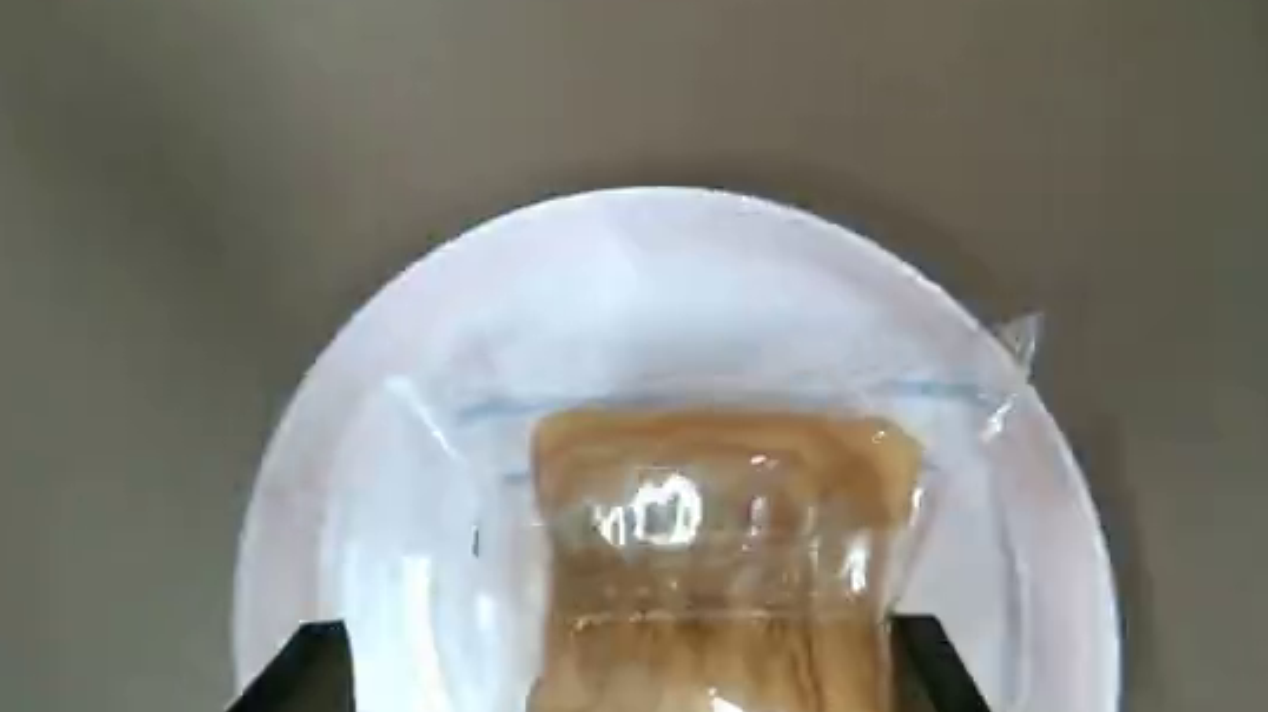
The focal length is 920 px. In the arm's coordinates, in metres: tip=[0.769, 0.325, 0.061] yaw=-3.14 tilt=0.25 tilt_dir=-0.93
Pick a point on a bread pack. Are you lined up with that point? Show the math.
Bread pack: pixel (712, 618)
Where the gripper would land: (649, 597)
Gap right in the image ≈ 0.012 m
Gap up in the image ≈ -0.003 m
Image right, in the arm's axes = (cos(yaw), sin(yaw)) = (cos(-3.14), sin(-3.14)) = (-1.000, -0.002)
Image up, in the arm's axes = (-sin(yaw), cos(yaw)) = (0.002, -1.000)
Move = gap right × image right + gap up × image up = 0.012 × (-1.000, -0.002) + (-0.003) × (0.002, -1.000) = (-0.012, 0.003) m
New position = tip + move = (0.769, 0.325) + (-0.012, 0.003) = (0.757, 0.328) m
Length of the move = √((-0.012)² + 0.003²) = 0.012 m
Lined up (within 0.02 m)? 0.012 < 0.02, so yes
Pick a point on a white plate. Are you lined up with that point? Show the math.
White plate: pixel (371, 416)
Where the gripper would land: (649, 597)
Gap right in the image ≈ -0.072 m
Gap up in the image ≈ 0.034 m
Image right, in the arm's axes = (cos(yaw), sin(yaw)) = (cos(-3.14), sin(-3.14)) = (-1.000, -0.002)
Image up, in the arm's axes = (-sin(yaw), cos(yaw)) = (0.002, -1.000)
Move = gap right × image right + gap up × image up = -0.072 × (-1.000, -0.002) + 0.034 × (0.002, -1.000) = (0.072, -0.034) m
New position = tip + move = (0.769, 0.325) + (0.072, -0.034) = (0.841, 0.291) m
Length of the move = √(0.072² + (-0.034)²) = 0.080 m
Lined up (within 0.02 m)? 0.080 ≥ 0.02, so no
